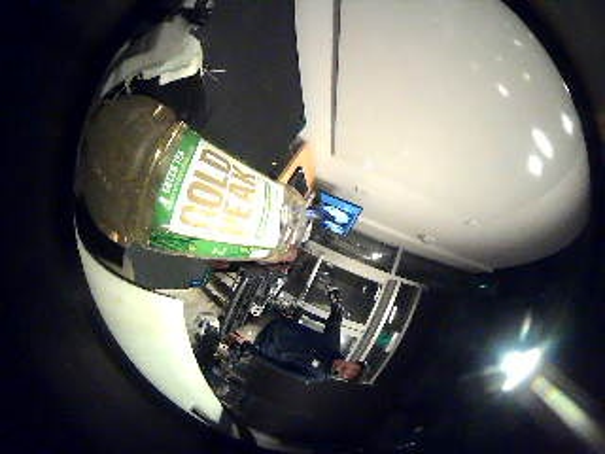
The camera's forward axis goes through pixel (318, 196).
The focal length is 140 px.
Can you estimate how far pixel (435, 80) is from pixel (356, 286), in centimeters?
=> 383.9 cm
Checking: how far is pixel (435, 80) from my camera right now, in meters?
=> 0.330 m
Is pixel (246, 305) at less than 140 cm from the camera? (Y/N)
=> Y
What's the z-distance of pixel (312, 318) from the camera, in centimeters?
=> 107.1 cm
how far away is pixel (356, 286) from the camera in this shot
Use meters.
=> 3.085 m
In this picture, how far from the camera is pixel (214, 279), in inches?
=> 46.7 in
